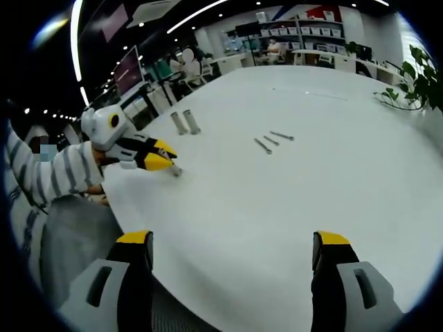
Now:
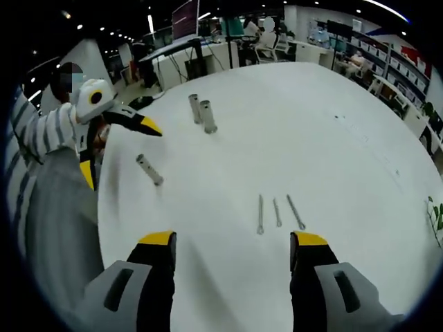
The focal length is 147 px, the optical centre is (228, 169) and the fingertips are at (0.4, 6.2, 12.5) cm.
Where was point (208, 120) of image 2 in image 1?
[192, 123]
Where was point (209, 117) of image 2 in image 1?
[192, 121]
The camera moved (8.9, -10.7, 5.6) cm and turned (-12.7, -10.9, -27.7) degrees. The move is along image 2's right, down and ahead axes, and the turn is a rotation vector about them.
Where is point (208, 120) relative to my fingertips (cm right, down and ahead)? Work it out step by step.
In image 1: (192, 123)
Lens distortion: small
Without the rotation = (192, 123) rotated by (12.7, 10.9, 27.7) degrees = (253, 80)
Disparity in x = 253 - 208 = 45 px
Pixels from centre = 253 - 228 = 25 px
Depth = (focal length * move right - pixels from centre * move ahead) / disparity = (147 * 8.9 - 25 * 5.6) / 45 = (1308.3 - 140) / 45 = 1168.3 / 45 = 26.0 cm
Right of the camera ≈ -3.8 cm
Down from the camera ≈ -9.1 cm
Offset = (right, down, depth) - fingertips = (-3.8, -9.1, 26.0) - (0.4, 6.2, 12.5) = (-4.2, -15.3, 13.5) cm
Would the fingertips close on that exact spot? no
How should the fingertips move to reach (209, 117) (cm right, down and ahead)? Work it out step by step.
In image 1: (192, 121)
Lens distortion: small
Without the rotation = (192, 121) rotated by (12.7, 10.9, 27.7) degrees = (254, 78)
Disparity in x = 254 - 209 = 45 px
Pixels from centre = 254 - 228 = 26 px
Depth = (focal length * move right - pixels from centre * move ahead) / disparity = (147 * 8.9 - 26 * 5.6) / 45 = (1308.3 - 145.6) / 45 = 1162.7 / 45 = 25.8 cm
Right of the camera ≈ -3.5 cm
Down from the camera ≈ -9.6 cm
Offset = (right, down, depth) - fingertips = (-3.5, -9.6, 25.8) - (0.4, 6.2, 12.5) = (-3.9, -15.8, 13.3) cm
Would the fingertips close on that exact spot? no
